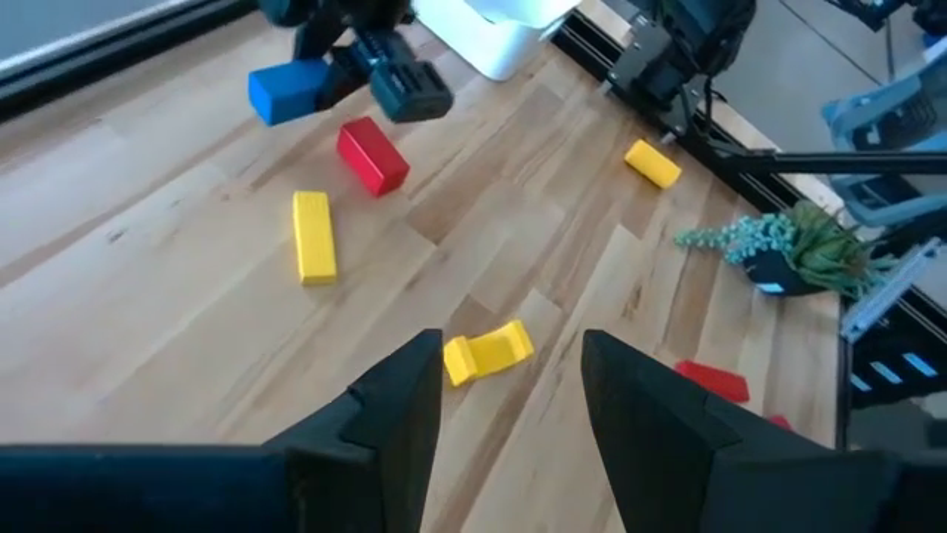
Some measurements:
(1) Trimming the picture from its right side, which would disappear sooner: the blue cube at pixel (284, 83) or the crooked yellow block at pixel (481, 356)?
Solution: The crooked yellow block.
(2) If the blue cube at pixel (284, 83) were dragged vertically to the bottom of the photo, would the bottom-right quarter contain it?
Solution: No.
